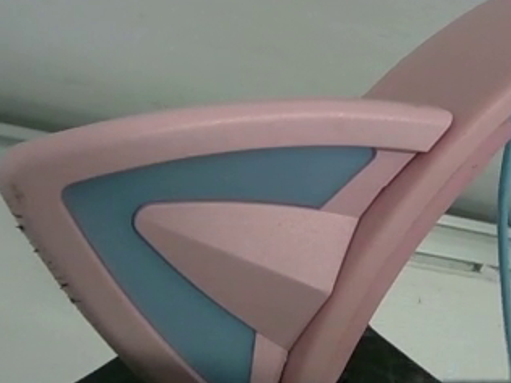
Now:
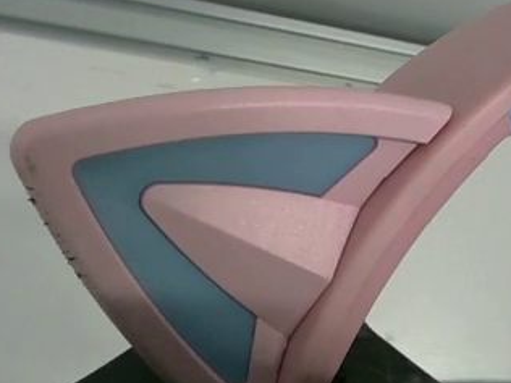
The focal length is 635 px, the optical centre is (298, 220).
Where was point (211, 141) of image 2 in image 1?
moved
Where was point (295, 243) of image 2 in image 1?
moved
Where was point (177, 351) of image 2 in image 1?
on the gripper
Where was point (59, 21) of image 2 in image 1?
hidden
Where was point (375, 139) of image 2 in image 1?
moved
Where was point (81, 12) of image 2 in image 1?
hidden
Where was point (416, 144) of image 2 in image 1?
moved
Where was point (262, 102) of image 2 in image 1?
moved
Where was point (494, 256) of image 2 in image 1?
out of view
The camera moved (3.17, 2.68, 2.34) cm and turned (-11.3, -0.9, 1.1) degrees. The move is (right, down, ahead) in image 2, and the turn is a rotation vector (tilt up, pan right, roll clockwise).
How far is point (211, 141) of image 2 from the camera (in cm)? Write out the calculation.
In image 1: it moved, so can't triangulate
Estimated depth ≈ 7.1 cm
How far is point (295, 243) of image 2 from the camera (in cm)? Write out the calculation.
In image 1: it moved, so can't triangulate
Estimated depth ≈ 7.7 cm
